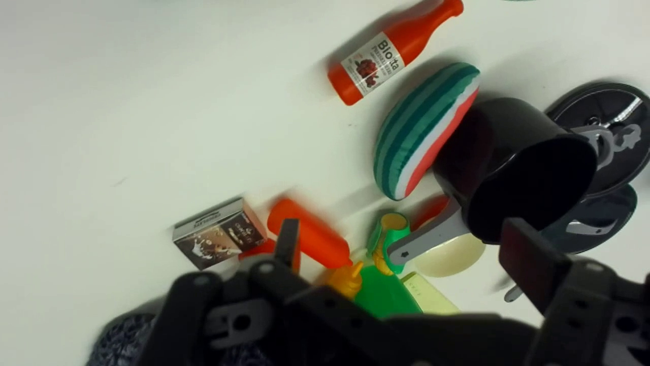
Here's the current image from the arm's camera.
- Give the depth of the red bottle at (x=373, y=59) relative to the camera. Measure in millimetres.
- around 272 millimetres
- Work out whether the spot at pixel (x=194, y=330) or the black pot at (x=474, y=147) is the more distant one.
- the black pot at (x=474, y=147)
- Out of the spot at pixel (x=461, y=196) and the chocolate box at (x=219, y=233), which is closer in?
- the spot at pixel (x=461, y=196)
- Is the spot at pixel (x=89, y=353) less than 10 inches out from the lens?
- no
